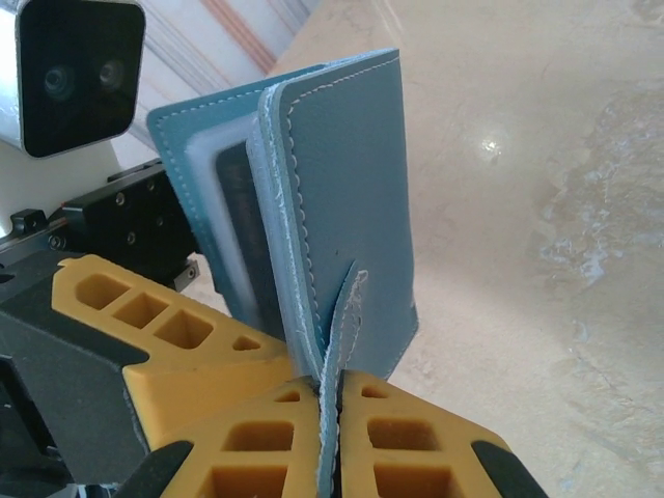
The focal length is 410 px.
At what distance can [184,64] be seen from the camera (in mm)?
627

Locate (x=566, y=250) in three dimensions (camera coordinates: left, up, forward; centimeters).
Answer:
(-16.5, -0.3, 28.2)

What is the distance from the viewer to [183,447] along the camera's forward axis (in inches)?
2.44

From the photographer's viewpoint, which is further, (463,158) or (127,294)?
(463,158)

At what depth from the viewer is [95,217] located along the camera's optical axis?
133 millimetres

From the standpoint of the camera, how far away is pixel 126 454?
0.322 ft

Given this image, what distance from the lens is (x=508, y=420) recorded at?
0.257 m

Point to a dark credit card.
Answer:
(237, 213)

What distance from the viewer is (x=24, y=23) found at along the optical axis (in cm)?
9.8

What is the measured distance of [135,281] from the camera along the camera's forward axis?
0.337ft

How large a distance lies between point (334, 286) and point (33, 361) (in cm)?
7.1

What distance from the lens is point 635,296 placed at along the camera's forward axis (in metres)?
0.249

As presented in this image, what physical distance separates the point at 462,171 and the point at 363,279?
0.966 ft

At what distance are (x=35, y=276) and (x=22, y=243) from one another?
0.031 meters

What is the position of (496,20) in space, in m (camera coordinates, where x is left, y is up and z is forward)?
(-0.173, 0.234, 0.420)

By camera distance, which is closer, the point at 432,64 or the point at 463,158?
the point at 463,158

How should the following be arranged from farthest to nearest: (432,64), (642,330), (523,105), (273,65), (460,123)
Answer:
(273,65), (432,64), (460,123), (523,105), (642,330)

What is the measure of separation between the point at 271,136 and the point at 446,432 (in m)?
0.057
